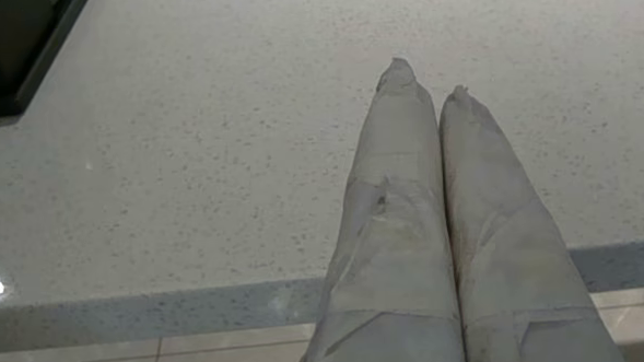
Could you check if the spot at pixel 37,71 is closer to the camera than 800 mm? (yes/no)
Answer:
Yes
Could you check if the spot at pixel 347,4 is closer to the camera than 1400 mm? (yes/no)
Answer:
Yes
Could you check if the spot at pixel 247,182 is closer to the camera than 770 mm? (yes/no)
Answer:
Yes
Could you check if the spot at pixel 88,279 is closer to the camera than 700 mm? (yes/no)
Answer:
Yes
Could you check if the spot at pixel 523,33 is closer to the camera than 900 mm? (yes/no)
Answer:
Yes
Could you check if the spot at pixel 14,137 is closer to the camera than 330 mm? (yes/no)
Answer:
No
